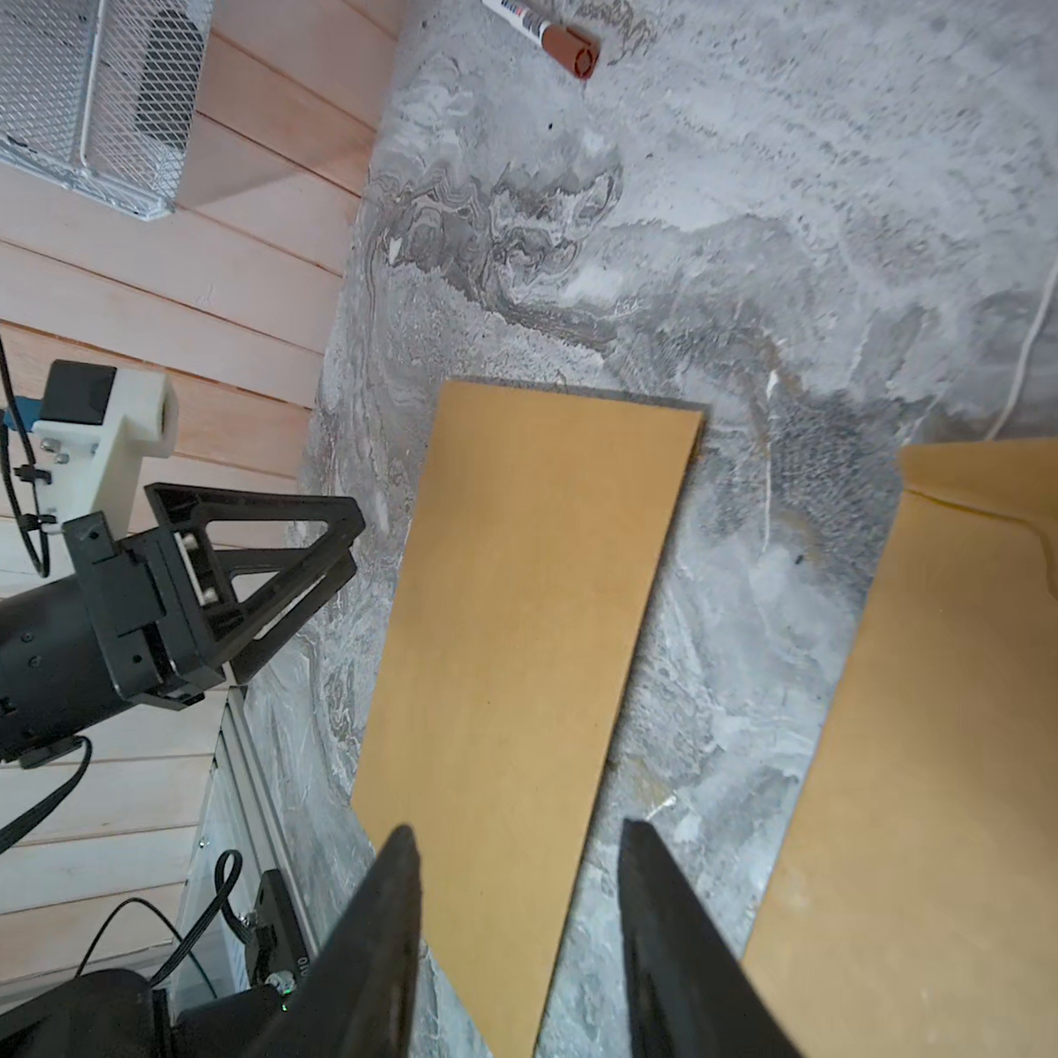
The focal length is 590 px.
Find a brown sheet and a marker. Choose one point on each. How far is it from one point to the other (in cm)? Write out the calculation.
Brown sheet: pixel (551, 479), depth ≈ 24.3 cm
Marker: pixel (574, 49), depth ≈ 26.5 cm
Gap in the image plane ≈ 18.1 cm
Depth gap = 26.5 - 24.3 = 2.2 cm
Total distance = sqrt(gap in the image plane^2 + depth gap^2) = sqrt(18.1^2 + 2.2^2) = 18.2 cm
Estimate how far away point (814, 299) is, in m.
0.169
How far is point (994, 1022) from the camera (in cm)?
11.6
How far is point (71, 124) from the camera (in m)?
0.361
